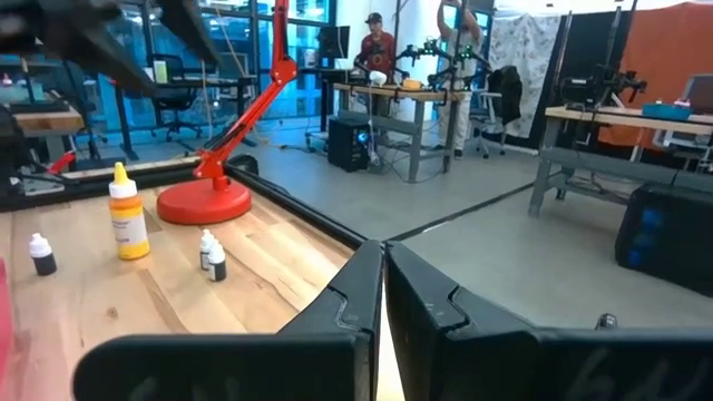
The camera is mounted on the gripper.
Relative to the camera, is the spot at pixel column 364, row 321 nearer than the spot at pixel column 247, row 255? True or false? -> True.
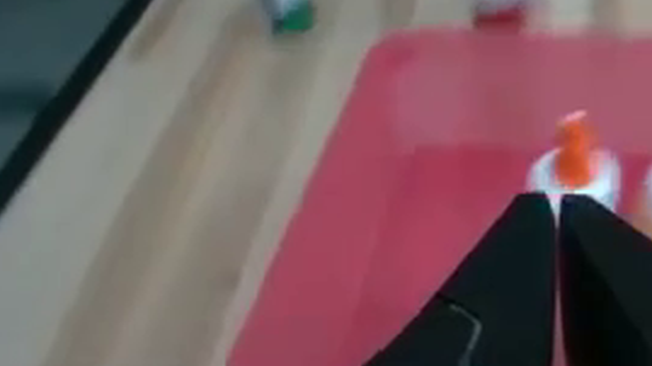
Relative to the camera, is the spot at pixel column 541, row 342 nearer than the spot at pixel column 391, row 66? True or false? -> True.
